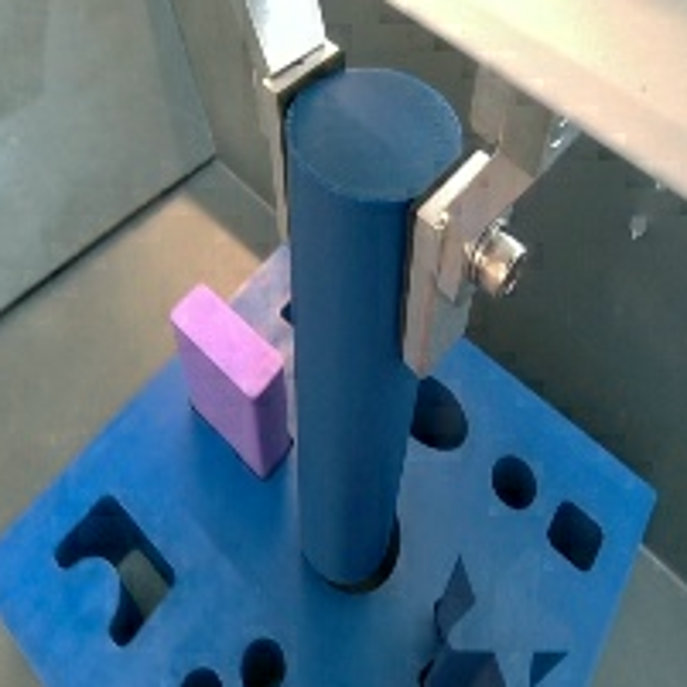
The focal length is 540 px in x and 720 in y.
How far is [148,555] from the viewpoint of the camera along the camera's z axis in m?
0.26

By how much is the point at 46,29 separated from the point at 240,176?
153 mm

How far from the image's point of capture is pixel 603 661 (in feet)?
0.89

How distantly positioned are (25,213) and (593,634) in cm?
39.1

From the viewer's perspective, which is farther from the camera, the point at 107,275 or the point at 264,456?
the point at 107,275

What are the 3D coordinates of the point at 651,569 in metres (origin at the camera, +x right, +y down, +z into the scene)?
(0.175, 0.096, 0.297)

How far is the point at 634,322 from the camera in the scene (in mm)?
277

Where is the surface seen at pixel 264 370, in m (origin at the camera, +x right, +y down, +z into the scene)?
(-0.033, 0.009, 0.224)

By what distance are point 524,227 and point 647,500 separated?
0.409 feet

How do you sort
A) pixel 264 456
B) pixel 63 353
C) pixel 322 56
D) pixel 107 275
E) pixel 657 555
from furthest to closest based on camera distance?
pixel 107 275 > pixel 63 353 > pixel 657 555 > pixel 264 456 > pixel 322 56

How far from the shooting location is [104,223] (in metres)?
0.39

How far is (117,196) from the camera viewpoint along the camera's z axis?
40.0 cm

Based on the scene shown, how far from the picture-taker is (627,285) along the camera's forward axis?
0.898 feet

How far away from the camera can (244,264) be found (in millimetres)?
393

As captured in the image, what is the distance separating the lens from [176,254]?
394 millimetres

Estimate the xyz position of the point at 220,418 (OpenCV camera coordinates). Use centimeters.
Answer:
(-5.9, 2.7, 25.3)

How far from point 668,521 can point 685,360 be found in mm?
73

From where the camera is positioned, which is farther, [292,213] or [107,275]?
[107,275]

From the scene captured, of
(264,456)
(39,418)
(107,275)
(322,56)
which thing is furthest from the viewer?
(107,275)

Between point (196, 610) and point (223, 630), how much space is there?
0.046 ft

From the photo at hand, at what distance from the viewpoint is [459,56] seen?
0.951ft

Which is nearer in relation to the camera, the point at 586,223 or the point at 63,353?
the point at 586,223

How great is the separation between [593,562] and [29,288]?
1.212ft
